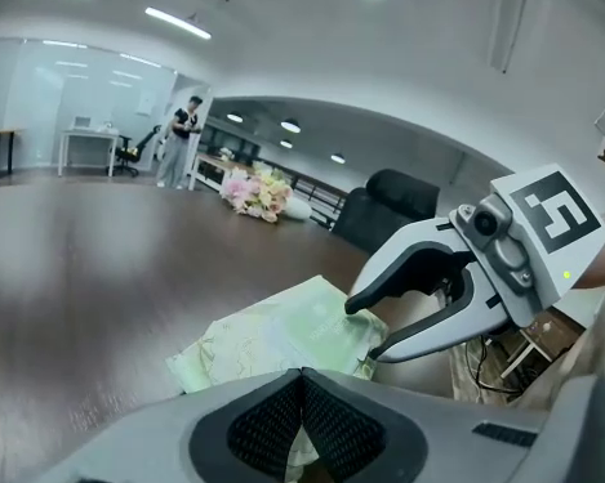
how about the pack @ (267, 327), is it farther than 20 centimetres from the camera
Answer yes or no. no
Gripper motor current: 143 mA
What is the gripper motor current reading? The gripper motor current is 143 mA.
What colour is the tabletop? The tabletop is dark brown.
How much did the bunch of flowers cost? The photo can't show that.
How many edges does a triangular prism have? Nine edges.
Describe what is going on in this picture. Grippers are held over a dark table with a pale green, crinkled item on it, and one of them carries a square black-and-white marker. A bunch of flowers lies farther back on the table. Behind it is an office-like room where a person stands near a white desk and some chairs.
